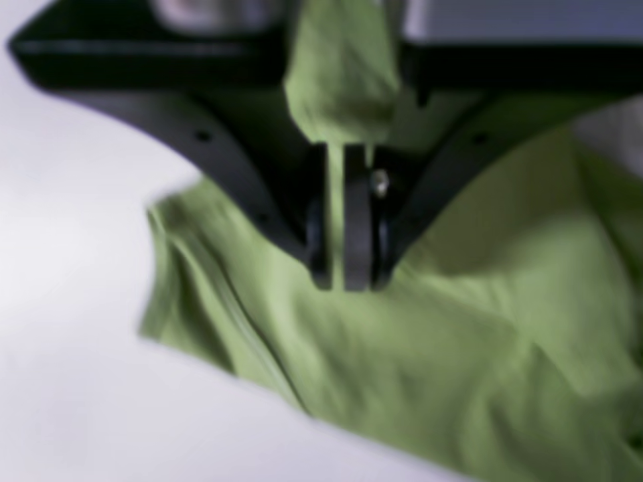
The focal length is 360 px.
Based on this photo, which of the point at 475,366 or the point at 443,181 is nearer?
the point at 443,181

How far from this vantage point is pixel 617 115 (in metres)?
0.216

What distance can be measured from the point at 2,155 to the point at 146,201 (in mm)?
68

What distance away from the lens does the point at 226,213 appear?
0.181 meters

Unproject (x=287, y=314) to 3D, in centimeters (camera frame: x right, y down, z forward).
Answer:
(-1.7, 3.8, 18.3)

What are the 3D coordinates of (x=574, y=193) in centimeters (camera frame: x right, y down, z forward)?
(13.1, -2.5, 18.1)

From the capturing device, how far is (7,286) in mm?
177

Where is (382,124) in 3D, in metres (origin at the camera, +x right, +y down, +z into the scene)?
(0.032, -0.062, 0.190)

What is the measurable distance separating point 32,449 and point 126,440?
4.2cm

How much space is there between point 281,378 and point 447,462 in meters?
0.099

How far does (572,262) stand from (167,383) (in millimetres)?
208

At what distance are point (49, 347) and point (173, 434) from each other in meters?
0.071

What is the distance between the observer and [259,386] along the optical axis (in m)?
0.184

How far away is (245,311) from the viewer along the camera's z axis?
18.3cm

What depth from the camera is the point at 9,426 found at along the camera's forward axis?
0.565ft

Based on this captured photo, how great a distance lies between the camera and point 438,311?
19.0cm

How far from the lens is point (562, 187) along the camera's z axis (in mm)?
180

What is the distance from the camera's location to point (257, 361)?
7.22 inches

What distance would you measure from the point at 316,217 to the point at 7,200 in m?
0.169

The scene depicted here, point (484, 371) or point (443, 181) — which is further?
point (484, 371)
